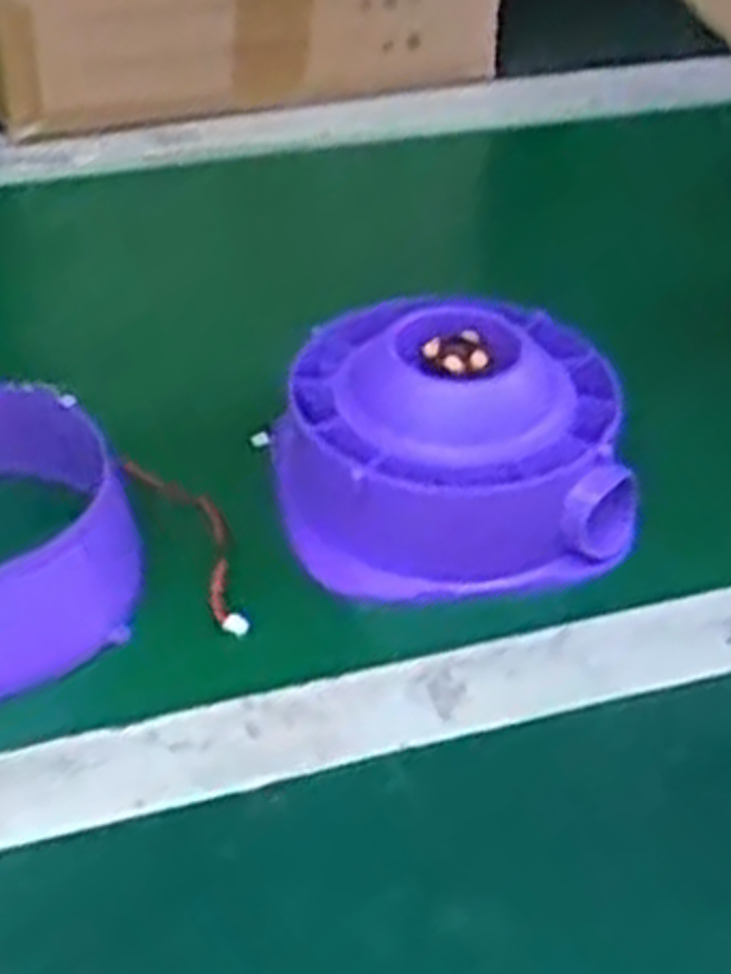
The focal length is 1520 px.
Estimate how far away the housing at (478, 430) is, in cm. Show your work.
Endpoints: (273, 482), (638, 482)
True span ≈ 14.3 cm
Span in pixels = 638 - 273 = 365 px
Distance from the camera = focal length · true span / span in pixels = 1520 · 14.3 / 365 = 59.6 cm
